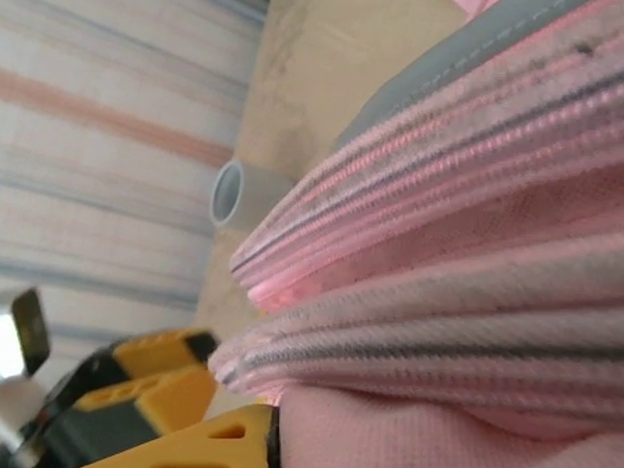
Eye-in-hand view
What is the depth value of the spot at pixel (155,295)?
~80.6 centimeters.
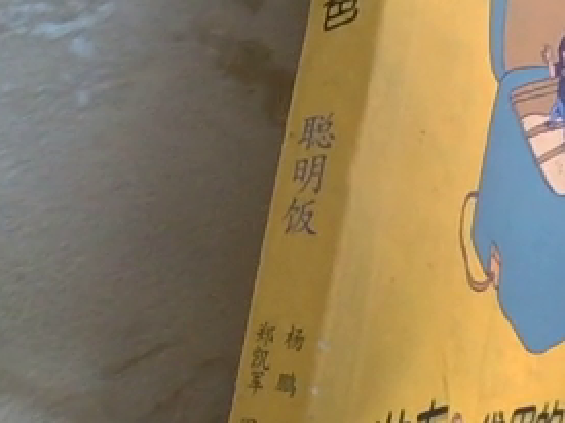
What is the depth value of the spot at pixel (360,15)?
~9.4 centimeters.
